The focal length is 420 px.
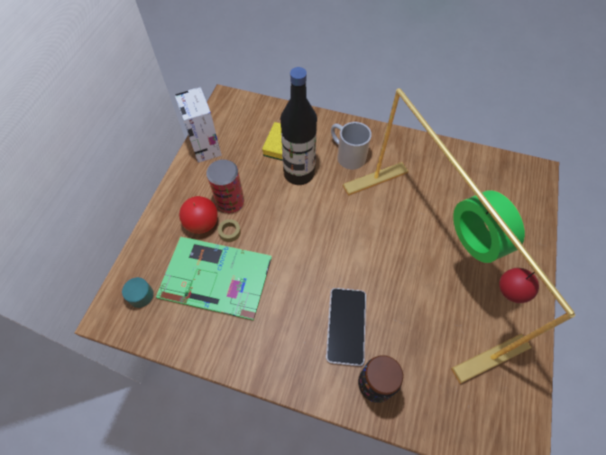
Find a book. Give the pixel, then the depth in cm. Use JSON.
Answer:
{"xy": [215, 278], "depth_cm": 88.5}

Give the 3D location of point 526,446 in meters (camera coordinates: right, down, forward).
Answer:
(0.388, 0.381, 0.747)

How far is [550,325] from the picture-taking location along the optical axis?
615 mm

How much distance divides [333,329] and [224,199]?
355 mm

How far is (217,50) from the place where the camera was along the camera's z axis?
259.5cm

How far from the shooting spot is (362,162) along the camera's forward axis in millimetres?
1019

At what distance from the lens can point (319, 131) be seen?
3.582 ft

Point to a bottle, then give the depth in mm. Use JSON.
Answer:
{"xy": [298, 132], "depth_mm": 848}

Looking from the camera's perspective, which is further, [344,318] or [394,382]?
[344,318]

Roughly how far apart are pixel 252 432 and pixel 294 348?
3.061 ft

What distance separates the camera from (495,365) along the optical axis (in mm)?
802

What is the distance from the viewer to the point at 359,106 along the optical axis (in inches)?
93.26

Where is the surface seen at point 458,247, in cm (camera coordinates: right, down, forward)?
(33.9, 4.4, 93.3)

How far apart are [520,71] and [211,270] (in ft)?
7.860

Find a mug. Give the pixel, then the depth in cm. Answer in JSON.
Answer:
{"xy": [349, 152], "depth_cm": 97.9}

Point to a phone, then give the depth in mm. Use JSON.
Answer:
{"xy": [346, 327], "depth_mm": 838}

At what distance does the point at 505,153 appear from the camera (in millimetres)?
1059

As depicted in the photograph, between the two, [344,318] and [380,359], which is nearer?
[380,359]

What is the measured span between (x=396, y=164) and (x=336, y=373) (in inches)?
19.93

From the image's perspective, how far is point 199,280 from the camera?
88.3cm

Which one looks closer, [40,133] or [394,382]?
[394,382]
